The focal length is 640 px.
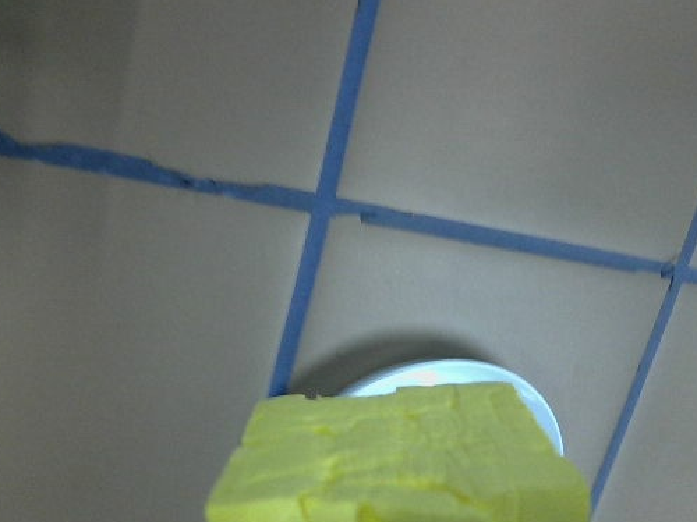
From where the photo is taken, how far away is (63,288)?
276 mm

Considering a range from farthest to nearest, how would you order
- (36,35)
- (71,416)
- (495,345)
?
(495,345)
(71,416)
(36,35)

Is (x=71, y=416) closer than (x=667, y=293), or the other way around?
(x=71, y=416)

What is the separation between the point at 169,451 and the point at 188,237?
110 millimetres

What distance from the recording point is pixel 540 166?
1.131 ft

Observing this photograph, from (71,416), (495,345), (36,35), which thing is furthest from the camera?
(495,345)

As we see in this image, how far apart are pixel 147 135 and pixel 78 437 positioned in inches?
5.66

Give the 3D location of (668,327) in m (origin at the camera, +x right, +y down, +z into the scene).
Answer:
(0.204, 0.043, 0.412)

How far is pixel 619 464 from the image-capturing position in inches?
17.03

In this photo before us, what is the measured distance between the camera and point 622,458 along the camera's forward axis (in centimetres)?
43.2

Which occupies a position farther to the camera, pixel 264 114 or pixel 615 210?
pixel 615 210

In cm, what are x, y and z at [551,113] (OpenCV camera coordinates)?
(10.5, -7.6, 33.8)

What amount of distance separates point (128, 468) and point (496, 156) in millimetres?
242

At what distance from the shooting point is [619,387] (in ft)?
1.35

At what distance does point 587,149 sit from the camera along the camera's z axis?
0.35m

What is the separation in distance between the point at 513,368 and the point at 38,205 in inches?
10.45

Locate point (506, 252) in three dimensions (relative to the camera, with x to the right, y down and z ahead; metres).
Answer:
(0.086, -0.004, 0.354)

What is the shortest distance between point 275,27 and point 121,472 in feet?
0.72

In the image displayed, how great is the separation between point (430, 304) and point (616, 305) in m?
0.13

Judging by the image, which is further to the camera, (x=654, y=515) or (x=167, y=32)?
(x=654, y=515)

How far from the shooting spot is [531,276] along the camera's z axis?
364 mm

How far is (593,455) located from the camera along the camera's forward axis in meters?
0.42

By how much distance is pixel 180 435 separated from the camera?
0.32 meters
